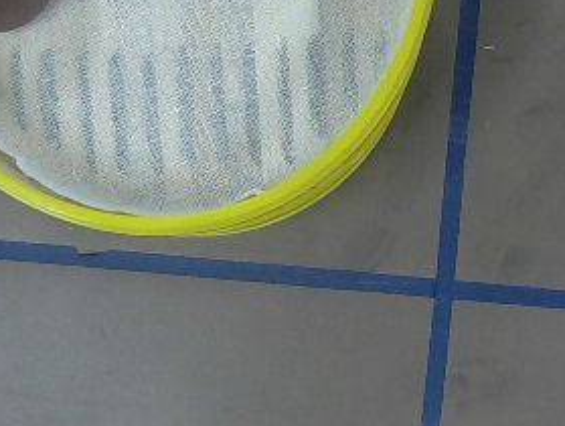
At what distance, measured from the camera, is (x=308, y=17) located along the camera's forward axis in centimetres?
45.1

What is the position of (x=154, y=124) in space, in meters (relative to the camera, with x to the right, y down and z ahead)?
(-0.059, -0.040, 0.452)

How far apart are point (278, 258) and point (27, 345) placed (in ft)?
0.447

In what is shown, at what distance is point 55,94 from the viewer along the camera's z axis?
44.0 centimetres

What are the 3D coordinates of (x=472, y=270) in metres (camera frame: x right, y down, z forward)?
(0.098, 0.029, 0.477)

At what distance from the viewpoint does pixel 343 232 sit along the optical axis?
48.2cm

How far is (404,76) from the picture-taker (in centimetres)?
39.7

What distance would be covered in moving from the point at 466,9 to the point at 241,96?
0.124 meters

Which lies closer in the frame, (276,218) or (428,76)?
(276,218)

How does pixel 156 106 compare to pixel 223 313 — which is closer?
pixel 156 106

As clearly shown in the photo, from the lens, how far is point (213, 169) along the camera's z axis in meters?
0.452

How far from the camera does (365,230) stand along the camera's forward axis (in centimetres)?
48.1

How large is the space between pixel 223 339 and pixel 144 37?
0.153m

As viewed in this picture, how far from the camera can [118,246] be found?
490mm

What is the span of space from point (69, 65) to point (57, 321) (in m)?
0.131

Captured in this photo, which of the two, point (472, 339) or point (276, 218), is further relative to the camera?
point (472, 339)

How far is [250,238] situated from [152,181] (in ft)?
0.208

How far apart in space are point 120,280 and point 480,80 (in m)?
0.211

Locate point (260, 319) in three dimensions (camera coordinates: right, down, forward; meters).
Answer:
(-0.011, 0.055, 0.484)

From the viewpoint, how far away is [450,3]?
479 mm

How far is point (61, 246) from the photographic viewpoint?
49.3 cm
